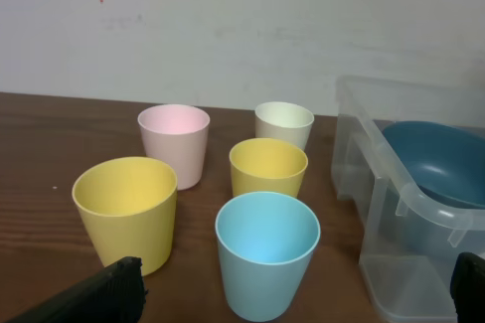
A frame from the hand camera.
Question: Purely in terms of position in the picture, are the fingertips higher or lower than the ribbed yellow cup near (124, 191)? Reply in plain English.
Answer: In the picture, the fingertips appear lower than the ribbed yellow cup near (124, 191).

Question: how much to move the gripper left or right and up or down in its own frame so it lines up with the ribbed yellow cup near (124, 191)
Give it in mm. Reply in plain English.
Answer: In the tool frame, pointing the fingers straight at the ribbed yellow cup near (124, 191) calls for a shift of 151 millimeters to the left and 84 millimeters down.

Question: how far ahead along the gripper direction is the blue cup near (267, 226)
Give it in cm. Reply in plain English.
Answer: Moving straight along its axis, the tool tip reaches the level of the blue cup near (267, 226) after 15.1 centimeters.

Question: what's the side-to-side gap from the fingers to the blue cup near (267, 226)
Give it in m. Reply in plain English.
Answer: Lining my fingers up with the blue cup near (267, 226) takes a sideways move of 0.020 meters to the left.

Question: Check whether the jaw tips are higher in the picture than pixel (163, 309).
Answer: Yes.

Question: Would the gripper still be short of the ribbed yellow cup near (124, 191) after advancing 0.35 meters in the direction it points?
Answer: no

